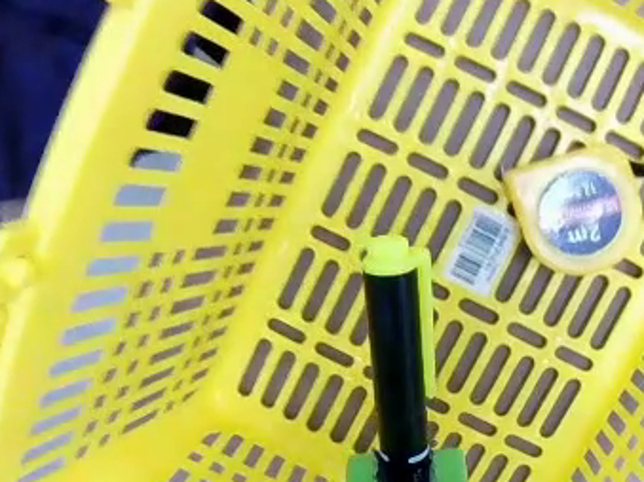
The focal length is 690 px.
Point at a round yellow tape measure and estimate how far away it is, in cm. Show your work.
Position in the image: (576, 198)
Edges: (562, 154), (597, 270)
Apparent size = √((597 − 562)² + (270 − 154)²) = 121 px
Actual size ≈ 5.6 cm
Depth = focal length × actual size ÷ apparent size = 690 × 5.6 ÷ 121 = 31.9 cm
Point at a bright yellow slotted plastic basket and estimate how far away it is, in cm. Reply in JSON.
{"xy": [154, 268], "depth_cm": 23.3}
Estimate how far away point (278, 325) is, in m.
0.354
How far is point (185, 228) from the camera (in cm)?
23.9
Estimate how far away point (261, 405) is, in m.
0.360
